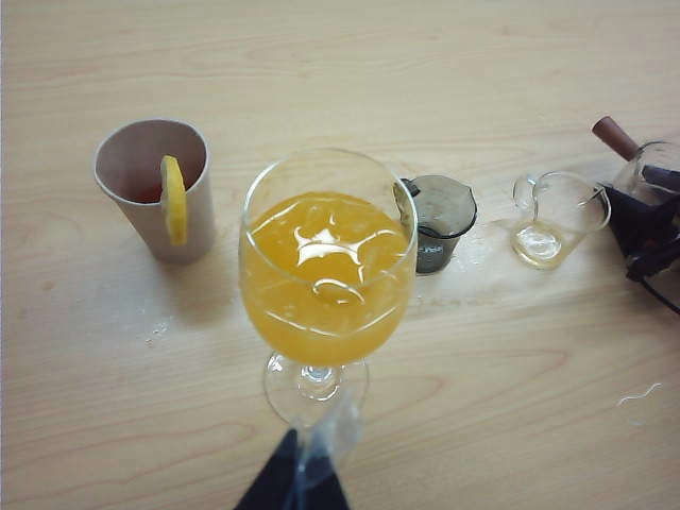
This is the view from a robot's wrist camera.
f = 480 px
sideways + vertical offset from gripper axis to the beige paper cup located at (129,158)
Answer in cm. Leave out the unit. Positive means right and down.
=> (-14.9, 2.7)
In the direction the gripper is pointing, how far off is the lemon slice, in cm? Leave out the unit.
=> 18.8
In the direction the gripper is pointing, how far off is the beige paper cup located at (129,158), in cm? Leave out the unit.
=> 26.8
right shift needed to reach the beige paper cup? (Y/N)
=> N
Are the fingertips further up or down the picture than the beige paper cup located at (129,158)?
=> down
